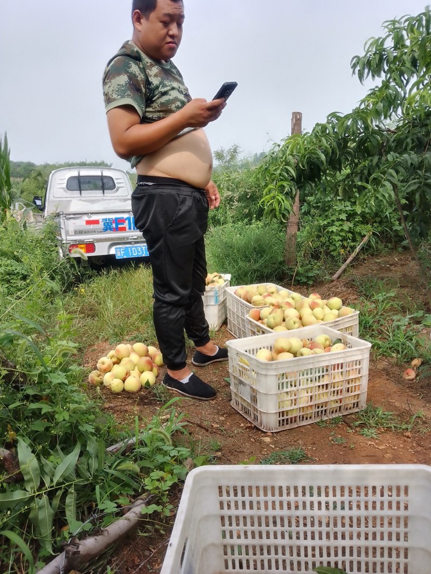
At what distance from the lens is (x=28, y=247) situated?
17.9 ft

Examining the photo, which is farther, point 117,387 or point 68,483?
point 117,387

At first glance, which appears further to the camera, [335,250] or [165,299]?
[335,250]

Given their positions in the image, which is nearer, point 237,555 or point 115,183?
point 237,555

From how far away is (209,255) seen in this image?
6176mm

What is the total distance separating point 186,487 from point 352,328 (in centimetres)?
230

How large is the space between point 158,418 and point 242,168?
1098 centimetres

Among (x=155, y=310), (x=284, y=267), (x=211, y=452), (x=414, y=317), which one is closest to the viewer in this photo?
(x=211, y=452)

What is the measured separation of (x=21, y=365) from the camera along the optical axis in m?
1.70

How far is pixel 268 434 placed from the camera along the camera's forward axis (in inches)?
91.0

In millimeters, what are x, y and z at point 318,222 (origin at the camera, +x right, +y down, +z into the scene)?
(1407, -886, 5957)

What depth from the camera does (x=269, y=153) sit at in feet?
10.9

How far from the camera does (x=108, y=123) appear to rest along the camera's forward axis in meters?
2.17

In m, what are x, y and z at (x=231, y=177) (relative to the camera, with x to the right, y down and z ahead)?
(0.36, -2.49, 9.84)

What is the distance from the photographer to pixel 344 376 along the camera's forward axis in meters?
2.39

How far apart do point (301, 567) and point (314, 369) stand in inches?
48.5

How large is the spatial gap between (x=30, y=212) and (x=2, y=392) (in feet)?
24.3

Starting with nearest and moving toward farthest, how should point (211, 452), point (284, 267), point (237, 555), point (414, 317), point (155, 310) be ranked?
point (237, 555)
point (211, 452)
point (155, 310)
point (414, 317)
point (284, 267)

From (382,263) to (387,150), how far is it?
2.51 m

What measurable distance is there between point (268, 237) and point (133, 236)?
1.83 m

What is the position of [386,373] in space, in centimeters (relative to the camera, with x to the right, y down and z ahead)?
(116, 59, 296)

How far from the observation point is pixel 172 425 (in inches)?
80.7

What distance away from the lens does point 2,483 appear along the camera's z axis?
4.43 feet
